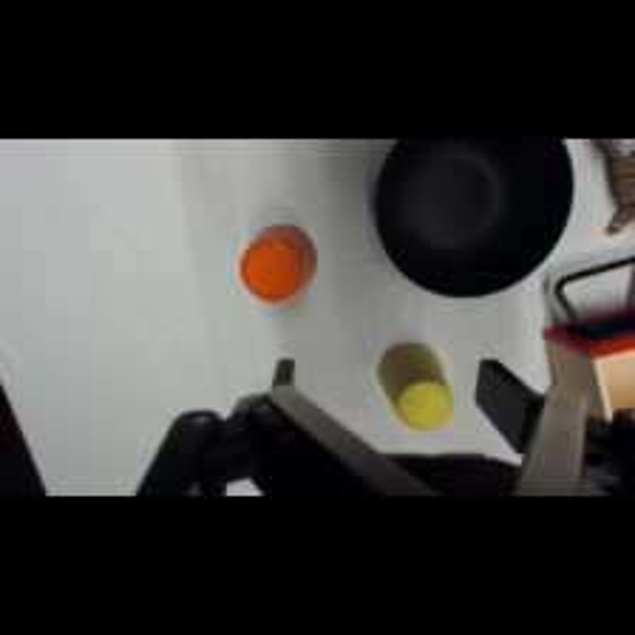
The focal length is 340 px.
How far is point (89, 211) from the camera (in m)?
0.390
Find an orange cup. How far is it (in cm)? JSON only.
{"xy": [282, 262], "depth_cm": 31.4}
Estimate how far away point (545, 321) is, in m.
0.403
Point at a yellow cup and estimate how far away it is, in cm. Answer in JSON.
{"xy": [412, 378], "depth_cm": 35.7}
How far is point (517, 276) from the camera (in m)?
0.331
